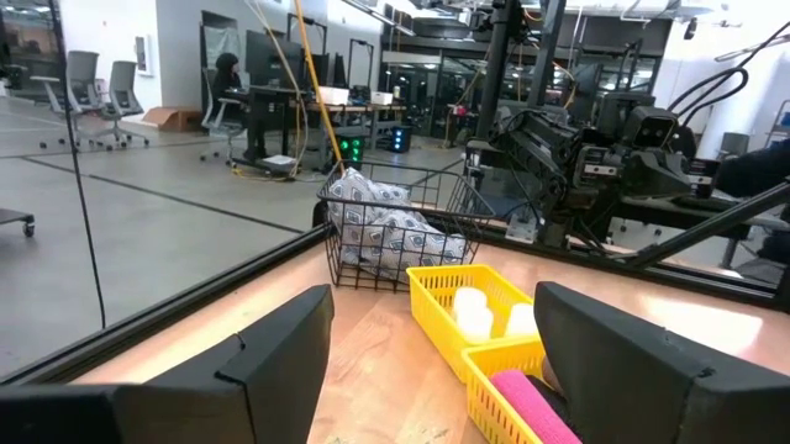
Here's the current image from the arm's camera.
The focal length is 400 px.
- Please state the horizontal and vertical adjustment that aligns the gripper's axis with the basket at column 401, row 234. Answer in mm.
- Left by 7 millimeters, down by 127 millimeters.
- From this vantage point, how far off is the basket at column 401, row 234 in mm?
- 505 millimeters.
